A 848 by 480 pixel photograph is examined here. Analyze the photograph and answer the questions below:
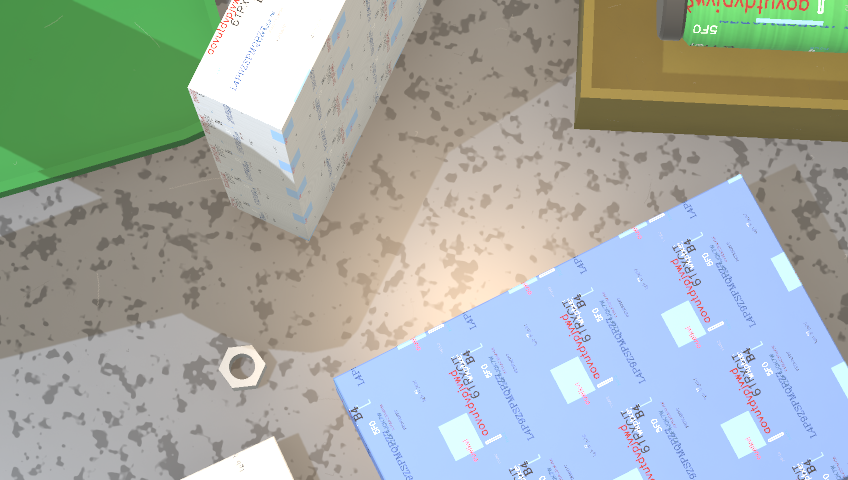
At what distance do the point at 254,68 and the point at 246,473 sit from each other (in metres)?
0.310

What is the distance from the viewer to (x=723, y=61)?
5.122ft

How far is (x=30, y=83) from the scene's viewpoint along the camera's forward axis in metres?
1.561

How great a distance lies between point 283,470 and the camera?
58.31 inches

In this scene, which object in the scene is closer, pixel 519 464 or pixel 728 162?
pixel 519 464

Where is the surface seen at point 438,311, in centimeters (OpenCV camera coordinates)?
(0.9, 4.5, 153.0)

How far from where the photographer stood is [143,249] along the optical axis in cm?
154.0

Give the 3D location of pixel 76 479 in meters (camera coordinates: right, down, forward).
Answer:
(-0.217, 0.149, 1.509)

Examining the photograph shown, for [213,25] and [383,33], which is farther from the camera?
[213,25]

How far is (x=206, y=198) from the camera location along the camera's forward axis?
1547 millimetres

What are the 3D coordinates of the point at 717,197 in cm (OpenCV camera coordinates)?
(18.1, -2.6, 149.0)

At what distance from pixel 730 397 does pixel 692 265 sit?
8.4cm

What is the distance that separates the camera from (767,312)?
4.836ft

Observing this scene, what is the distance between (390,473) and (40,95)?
13.48 inches

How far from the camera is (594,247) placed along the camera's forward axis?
148.4cm

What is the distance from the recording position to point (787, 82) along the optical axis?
5.111 ft

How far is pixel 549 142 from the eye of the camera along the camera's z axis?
1.553m

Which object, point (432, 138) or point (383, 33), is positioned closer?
point (383, 33)

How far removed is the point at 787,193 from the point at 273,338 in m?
0.340

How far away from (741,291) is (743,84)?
155 mm

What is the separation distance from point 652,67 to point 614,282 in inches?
6.41
